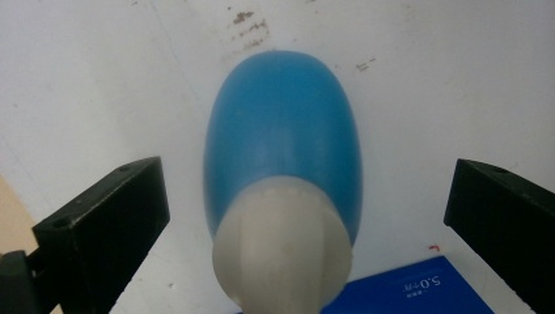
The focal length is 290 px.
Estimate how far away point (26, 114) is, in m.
0.25
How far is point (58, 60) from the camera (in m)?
0.23
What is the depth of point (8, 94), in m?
0.24
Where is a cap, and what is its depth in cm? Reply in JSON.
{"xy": [282, 247], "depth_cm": 5.8}
